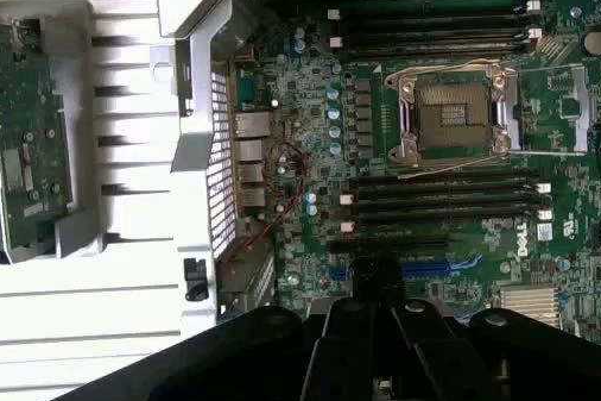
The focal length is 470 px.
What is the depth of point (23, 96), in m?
0.32
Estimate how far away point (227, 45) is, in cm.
27.3
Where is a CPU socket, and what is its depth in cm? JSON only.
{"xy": [453, 116], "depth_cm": 35.7}
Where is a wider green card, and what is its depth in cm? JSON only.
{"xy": [25, 129], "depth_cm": 31.6}
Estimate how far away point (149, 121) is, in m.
0.38
